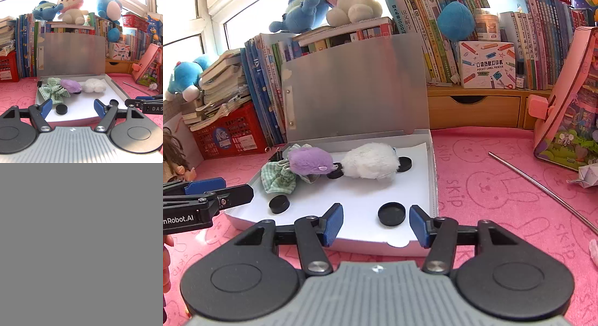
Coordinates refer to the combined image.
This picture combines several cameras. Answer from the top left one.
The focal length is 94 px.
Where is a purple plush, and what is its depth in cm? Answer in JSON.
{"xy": [70, 86], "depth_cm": 27.5}
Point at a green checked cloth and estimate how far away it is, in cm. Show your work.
Pixel: (53, 91)
Opposite edges: (43, 98), (62, 86)
Apparent span = √((62 - 43)² + (98 - 86)²) = 22 px
Actual span ≈ 6.7 cm
Depth = focal length · actual span / apparent span = 94 · 6.7 / 22 = 28.6 cm
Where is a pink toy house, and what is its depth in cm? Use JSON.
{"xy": [148, 70], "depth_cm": 39.9}
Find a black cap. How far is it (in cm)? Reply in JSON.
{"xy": [114, 102], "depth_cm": 29.2}
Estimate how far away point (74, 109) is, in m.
0.27
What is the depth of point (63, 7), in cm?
35.0
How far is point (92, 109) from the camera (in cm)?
27.0
